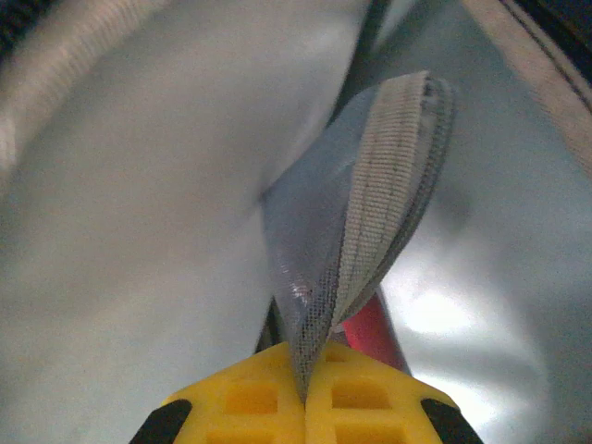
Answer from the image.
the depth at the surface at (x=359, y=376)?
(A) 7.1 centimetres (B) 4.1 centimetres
A
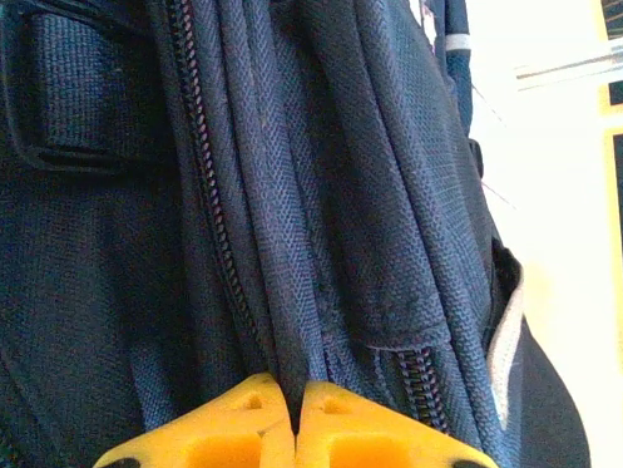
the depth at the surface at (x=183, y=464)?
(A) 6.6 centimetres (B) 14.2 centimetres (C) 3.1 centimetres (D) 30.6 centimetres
A
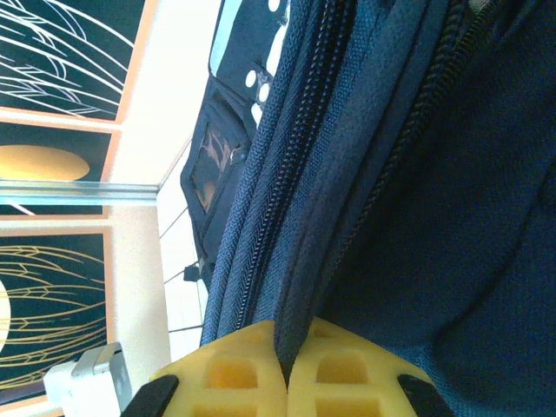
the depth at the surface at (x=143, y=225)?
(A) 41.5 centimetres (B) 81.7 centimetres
B
